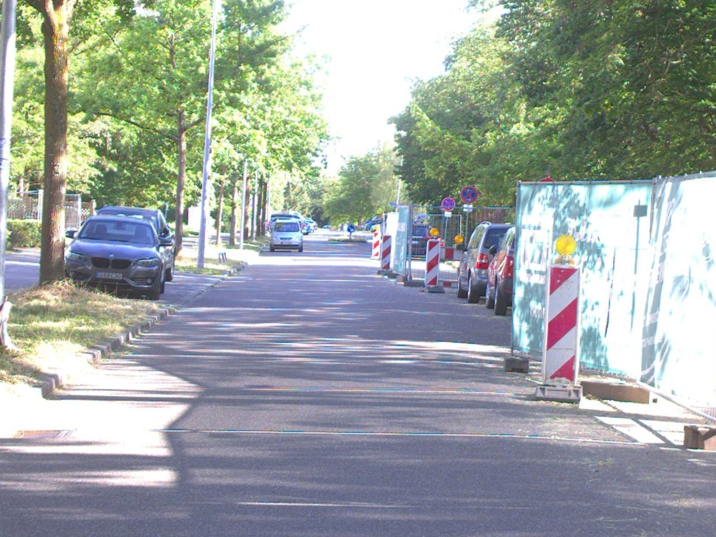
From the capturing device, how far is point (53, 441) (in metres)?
13.1

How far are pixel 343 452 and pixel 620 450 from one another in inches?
77.4

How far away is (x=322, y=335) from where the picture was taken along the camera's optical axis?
83.2 feet

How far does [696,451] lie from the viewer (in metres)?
13.5

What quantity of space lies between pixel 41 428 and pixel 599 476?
4.36 meters

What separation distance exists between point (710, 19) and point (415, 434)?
839 inches

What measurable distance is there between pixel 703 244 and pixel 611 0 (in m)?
17.5

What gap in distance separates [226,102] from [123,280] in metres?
25.9

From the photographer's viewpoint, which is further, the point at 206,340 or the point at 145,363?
the point at 206,340

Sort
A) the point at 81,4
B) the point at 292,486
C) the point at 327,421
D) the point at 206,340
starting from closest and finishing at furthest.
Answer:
the point at 292,486, the point at 327,421, the point at 206,340, the point at 81,4

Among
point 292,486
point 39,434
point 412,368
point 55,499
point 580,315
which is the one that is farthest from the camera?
point 412,368

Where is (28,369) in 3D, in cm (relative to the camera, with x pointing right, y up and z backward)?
(-290, -89, -1696)

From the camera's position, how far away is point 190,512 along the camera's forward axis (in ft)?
33.3

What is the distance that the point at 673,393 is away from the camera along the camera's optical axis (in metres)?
16.0

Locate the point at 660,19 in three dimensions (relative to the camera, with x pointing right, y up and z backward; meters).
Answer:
(5.28, 4.31, -33.21)

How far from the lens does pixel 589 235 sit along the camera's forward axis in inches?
743

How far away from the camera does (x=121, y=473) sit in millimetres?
11566

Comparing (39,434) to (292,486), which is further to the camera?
(39,434)

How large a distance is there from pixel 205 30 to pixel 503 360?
154 ft

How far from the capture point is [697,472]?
1228cm

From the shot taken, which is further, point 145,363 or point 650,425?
point 145,363

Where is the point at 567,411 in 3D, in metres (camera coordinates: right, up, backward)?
(1.77, -1.20, -16.15)

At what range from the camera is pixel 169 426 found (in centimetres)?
1419
